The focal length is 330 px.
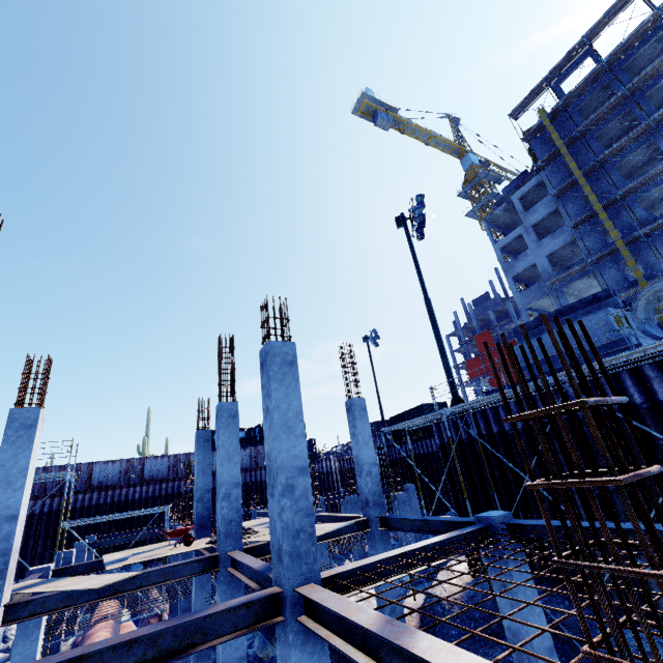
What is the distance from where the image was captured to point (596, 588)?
5.67ft

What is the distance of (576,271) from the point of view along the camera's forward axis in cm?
3125

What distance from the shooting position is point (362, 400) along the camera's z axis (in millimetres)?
13141

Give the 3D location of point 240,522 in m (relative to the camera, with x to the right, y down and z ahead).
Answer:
(-2.59, 5.47, 9.48)

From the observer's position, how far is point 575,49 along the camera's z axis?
105 feet

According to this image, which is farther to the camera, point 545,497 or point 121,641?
point 545,497

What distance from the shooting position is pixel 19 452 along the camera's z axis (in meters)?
7.96

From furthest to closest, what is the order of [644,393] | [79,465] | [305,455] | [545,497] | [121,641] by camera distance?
[79,465] → [545,497] → [644,393] → [305,455] → [121,641]

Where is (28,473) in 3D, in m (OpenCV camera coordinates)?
(-7.25, 3.41, 7.93)

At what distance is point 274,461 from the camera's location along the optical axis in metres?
5.86

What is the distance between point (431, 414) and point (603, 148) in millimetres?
37779

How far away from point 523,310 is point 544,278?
12.5 ft

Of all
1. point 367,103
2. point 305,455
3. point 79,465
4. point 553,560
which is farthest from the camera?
point 367,103

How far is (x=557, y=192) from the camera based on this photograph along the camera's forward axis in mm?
32656

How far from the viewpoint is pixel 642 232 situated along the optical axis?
1036 inches

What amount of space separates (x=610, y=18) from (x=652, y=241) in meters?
21.5

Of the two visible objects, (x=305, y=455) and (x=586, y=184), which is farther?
(x=586, y=184)

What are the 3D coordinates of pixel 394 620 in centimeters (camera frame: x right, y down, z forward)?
(67, 310, 356)

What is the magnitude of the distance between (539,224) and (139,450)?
54.3 metres

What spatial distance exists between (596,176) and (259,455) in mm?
43430

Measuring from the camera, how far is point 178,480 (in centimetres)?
3014

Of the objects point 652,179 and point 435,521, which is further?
point 652,179

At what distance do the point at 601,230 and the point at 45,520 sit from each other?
178 ft
